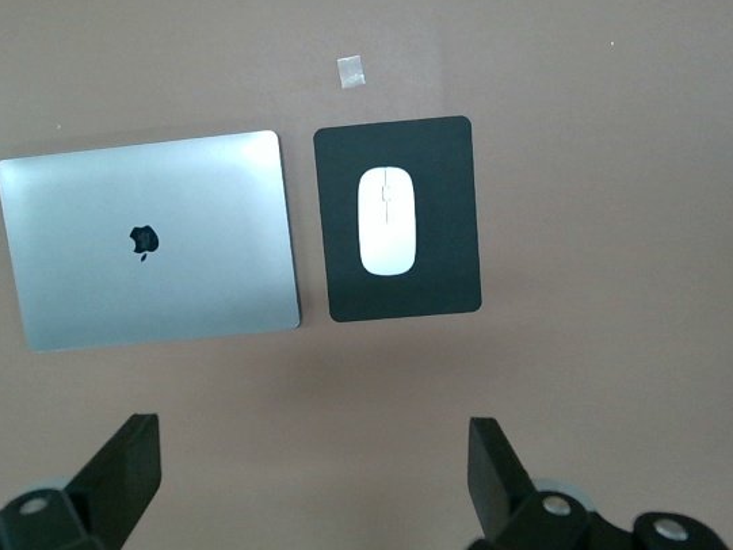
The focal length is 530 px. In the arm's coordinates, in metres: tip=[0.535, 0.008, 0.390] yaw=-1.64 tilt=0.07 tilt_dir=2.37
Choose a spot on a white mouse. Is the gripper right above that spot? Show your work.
White mouse: at (388, 217)
Where the gripper would land: (355, 236)
Gap right in the picture ≈ 0.034 m
Gap up in the picture ≈ 0.020 m
Picture right, in the arm's axes = (cos(yaw), sin(yaw)) = (cos(-1.64), sin(-1.64)) = (-0.069, -0.998)
Picture up, in the arm's axes = (-sin(yaw), cos(yaw)) = (0.998, -0.069)
Move = gap right × picture right + gap up × picture up = 0.034 × (-0.069, -0.998) + 0.020 × (0.998, -0.069) = (0.018, -0.035) m
Target = tip + move = (0.535, 0.008) + (0.018, -0.035) = (0.553, -0.027) m
Distance to move = √(0.018² + (-0.035)²) = 0.039 m
Lined up (within 0.02 m)? 0.039 ≥ 0.02, so no
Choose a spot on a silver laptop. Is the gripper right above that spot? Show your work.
Silver laptop: at (149, 241)
Where the gripper would land: (355, 236)
Gap right in the picture ≈ -0.218 m
Gap up in the picture ≈ -0.002 m
Picture right, in the arm's axes = (cos(yaw), sin(yaw)) = (cos(-1.64), sin(-1.64)) = (-0.069, -0.998)
Picture up, in the arm's axes = (-sin(yaw), cos(yaw)) = (0.998, -0.069)
Move = gap right × picture right + gap up × picture up = -0.218 × (-0.069, -0.998) + (-0.002) × (0.998, -0.069) = (0.013, 0.218) m
Target = tip + move = (0.535, 0.008) + (0.013, 0.218) = (0.548, 0.226) m
Distance to move = √(0.013² + 0.218²) = 0.218 m
Lined up (within 0.02 m)? 0.218 ≥ 0.02, so no
